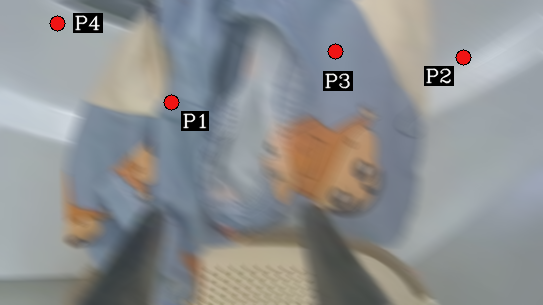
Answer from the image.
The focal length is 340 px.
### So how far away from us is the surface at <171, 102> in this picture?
Approximately 154mm.

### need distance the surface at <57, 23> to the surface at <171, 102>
That's roughly 72mm.

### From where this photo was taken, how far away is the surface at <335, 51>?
Roughly 151mm from the viewpoint.

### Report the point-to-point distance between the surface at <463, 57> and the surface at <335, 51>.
approx 108mm

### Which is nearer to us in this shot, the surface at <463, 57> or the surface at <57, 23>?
It's the surface at <57, 23>.

